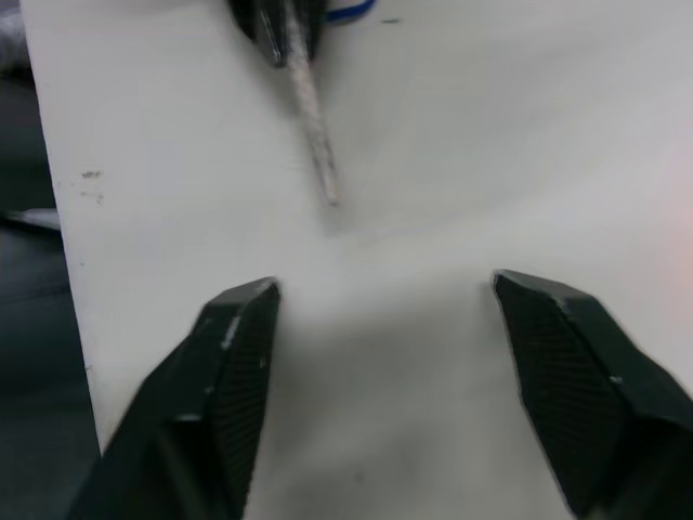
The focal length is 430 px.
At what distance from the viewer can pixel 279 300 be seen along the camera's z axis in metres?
0.103

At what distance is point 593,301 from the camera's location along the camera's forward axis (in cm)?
7.3

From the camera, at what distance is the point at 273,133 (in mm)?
115

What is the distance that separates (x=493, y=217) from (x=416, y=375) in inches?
1.87

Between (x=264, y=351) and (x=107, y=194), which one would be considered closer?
(x=264, y=351)

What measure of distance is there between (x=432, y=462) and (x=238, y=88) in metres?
0.108

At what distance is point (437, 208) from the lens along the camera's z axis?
0.114m

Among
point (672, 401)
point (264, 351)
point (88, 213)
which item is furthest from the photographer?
point (88, 213)

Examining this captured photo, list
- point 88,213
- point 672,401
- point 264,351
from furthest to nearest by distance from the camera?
point 88,213, point 264,351, point 672,401

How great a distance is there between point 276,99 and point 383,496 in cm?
10.4

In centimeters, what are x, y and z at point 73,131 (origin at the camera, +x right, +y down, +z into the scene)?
(-7.4, -3.4, 11.4)

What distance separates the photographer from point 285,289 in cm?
10.4

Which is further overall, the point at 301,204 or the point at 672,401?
the point at 301,204

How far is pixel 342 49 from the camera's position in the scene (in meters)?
0.125

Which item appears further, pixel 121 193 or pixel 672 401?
pixel 121 193

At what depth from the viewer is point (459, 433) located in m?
0.096

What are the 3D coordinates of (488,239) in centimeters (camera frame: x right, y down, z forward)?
(3.8, -0.4, 11.3)

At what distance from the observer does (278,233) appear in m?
0.108

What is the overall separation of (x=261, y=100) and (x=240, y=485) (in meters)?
0.094

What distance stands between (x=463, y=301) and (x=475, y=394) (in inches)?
0.88

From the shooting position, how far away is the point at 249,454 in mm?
72

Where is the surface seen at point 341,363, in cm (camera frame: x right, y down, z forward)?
(-0.1, 2.5, 10.0)

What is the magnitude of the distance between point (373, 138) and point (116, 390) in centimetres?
8.9
